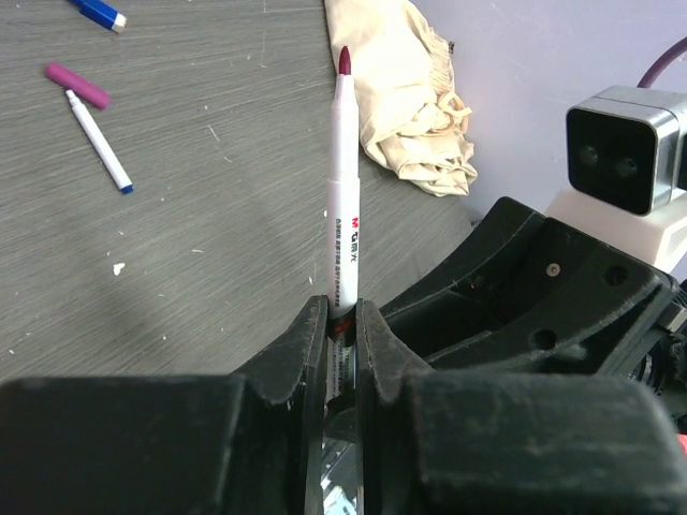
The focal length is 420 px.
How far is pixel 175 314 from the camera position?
1.101 ft

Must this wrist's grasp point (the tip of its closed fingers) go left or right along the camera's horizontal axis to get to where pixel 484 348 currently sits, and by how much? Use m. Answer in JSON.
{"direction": "right", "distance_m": 0.052}

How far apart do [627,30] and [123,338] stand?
2.156ft

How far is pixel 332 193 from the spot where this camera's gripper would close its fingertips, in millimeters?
43

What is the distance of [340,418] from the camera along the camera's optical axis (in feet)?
0.453

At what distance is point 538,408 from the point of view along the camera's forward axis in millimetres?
33

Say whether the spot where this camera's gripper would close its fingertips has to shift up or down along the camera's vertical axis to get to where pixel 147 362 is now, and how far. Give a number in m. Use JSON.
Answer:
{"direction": "down", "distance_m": 0.060}

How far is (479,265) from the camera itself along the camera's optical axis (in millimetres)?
178

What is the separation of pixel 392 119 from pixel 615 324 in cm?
41.1

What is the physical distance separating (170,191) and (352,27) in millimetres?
327

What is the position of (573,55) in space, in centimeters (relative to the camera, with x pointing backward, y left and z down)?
(-56.4, -31.2, -27.7)

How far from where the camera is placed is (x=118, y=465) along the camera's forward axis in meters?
0.030

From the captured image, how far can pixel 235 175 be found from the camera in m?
0.398

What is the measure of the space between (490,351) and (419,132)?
1.511 ft

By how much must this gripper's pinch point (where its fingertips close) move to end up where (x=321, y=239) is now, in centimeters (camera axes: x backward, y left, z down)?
(-30.9, 2.2, -3.8)

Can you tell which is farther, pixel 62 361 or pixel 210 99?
pixel 210 99

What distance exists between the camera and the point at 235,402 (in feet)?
0.122

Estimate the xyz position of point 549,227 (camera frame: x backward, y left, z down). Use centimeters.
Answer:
(-17.9, -8.8, -1.4)

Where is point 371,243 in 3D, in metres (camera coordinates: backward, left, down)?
(-0.516, -0.034, -0.020)

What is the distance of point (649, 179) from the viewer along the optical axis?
0.157 metres

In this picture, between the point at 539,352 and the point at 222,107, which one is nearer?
the point at 539,352

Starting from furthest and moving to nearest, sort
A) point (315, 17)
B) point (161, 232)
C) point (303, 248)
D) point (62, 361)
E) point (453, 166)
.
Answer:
1. point (453, 166)
2. point (315, 17)
3. point (303, 248)
4. point (161, 232)
5. point (62, 361)

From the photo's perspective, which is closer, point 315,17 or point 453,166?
point 315,17

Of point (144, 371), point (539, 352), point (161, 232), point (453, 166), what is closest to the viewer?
point (539, 352)

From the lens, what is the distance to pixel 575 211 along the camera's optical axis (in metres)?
0.185

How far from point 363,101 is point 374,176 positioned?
0.305ft

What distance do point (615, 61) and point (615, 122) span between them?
50.2cm
